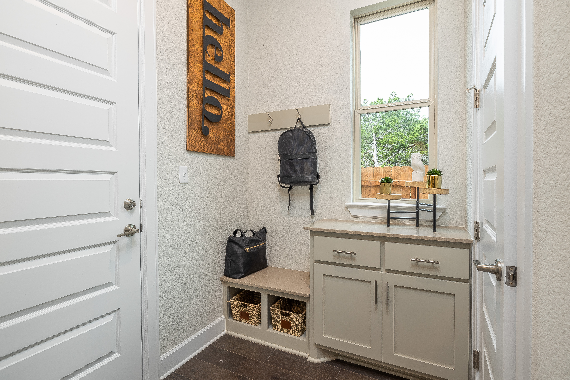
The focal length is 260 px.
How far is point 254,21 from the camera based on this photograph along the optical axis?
8.01ft

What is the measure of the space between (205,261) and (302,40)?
1.98m

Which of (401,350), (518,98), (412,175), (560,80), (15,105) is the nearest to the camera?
(560,80)

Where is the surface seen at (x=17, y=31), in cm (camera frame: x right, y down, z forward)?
(-101, -60, 99)

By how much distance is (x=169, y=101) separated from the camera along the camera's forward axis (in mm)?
1632

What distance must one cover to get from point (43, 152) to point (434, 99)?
2.28 m

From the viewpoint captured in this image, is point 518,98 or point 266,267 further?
point 266,267

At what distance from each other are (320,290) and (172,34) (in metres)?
1.89

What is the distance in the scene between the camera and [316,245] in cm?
173

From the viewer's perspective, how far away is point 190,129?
1.76 metres

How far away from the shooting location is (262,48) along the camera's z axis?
7.93ft

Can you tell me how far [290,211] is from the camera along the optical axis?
2314mm

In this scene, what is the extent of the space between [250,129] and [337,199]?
1037 millimetres

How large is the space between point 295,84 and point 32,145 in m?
1.81

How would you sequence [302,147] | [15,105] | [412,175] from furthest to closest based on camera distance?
1. [302,147]
2. [412,175]
3. [15,105]

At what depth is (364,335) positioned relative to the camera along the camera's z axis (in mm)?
1593

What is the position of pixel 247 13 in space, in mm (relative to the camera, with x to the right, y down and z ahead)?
(-351, -1665, 2467)

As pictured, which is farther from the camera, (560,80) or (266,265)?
(266,265)

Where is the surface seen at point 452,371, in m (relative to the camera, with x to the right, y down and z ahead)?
(0.89, 0.96, 1.39)

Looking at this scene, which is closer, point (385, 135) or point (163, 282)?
point (163, 282)

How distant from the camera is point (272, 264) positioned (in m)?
2.38

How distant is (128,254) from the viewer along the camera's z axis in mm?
1379

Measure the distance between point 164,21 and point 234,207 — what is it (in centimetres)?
139
